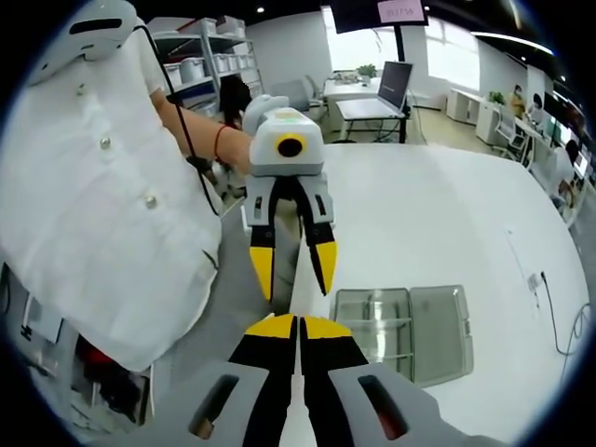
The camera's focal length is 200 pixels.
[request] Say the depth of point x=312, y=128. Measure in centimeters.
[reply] 16.4
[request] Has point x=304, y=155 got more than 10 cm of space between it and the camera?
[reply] yes
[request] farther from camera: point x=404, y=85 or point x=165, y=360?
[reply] point x=404, y=85
